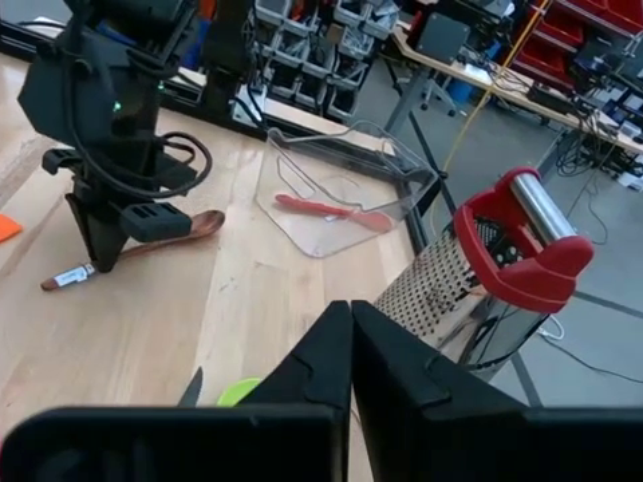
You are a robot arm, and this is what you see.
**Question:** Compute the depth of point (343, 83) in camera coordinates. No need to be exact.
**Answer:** 239 cm

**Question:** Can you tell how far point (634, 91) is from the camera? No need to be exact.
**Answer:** 386 cm

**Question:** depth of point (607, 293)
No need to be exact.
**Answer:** 285 cm

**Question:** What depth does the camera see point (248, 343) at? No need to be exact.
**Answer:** 45 cm

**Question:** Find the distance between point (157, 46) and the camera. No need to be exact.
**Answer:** 35 cm

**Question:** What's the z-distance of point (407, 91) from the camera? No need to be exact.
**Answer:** 274 cm

